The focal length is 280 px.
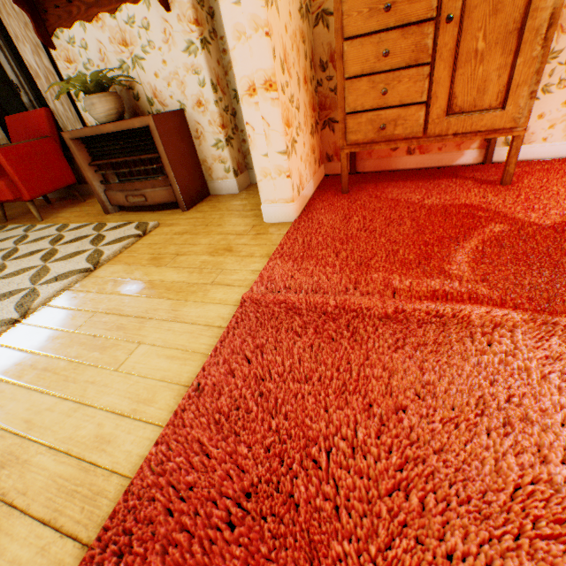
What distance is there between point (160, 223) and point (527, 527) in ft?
10.2

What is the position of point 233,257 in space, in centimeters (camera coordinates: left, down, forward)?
(35, -18, 203)

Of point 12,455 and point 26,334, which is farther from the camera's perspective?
point 26,334

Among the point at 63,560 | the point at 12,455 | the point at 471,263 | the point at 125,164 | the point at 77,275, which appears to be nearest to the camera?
the point at 63,560

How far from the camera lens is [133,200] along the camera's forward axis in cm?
314

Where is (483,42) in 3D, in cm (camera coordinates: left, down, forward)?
(-125, -149, 176)

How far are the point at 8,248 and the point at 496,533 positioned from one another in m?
4.08

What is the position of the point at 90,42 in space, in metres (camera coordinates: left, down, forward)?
(1.91, -2.38, 2.80)

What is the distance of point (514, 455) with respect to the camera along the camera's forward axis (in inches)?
31.2

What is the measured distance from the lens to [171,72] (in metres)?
2.74

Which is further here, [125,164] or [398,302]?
[125,164]

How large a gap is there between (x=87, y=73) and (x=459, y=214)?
3864mm

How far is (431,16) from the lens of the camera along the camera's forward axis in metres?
1.75

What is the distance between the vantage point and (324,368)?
1.10 meters

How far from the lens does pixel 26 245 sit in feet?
9.46

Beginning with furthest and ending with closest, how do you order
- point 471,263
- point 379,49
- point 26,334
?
point 379,49
point 26,334
point 471,263

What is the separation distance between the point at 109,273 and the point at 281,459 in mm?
1914

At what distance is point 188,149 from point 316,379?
2.86 meters

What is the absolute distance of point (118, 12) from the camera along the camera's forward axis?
2.58m

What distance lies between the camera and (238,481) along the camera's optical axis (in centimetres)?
83

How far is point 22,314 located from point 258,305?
1.56 metres

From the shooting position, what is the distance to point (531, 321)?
1100mm

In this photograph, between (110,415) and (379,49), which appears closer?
(110,415)
